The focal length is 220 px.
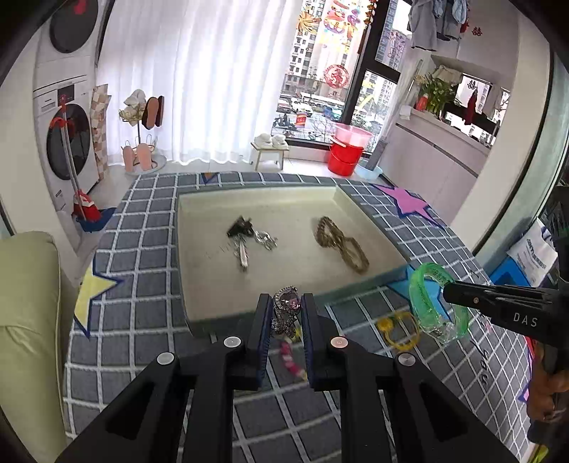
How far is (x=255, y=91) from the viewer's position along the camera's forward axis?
55.19 inches

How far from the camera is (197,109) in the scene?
1.380m

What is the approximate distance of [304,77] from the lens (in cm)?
151.9

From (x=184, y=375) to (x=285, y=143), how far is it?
1.790 metres

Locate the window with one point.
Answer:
(341, 71)

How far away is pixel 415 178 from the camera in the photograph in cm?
167.0

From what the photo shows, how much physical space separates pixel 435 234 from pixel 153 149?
1.893m

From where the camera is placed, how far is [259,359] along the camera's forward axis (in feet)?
0.227

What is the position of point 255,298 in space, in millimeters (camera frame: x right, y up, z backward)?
(-33, -59, -228)

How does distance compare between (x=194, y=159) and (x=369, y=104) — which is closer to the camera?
(x=194, y=159)

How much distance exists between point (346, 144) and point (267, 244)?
5.879ft

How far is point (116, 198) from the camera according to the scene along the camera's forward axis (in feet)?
3.751

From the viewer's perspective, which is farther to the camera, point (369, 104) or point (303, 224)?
point (369, 104)

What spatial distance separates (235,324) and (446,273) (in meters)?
0.208

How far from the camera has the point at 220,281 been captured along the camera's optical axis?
0.234 m

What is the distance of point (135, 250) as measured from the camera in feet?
0.787

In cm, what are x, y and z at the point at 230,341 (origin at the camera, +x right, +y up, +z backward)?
(-2.1, -3.7, -7.6)

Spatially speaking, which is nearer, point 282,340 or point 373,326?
point 282,340
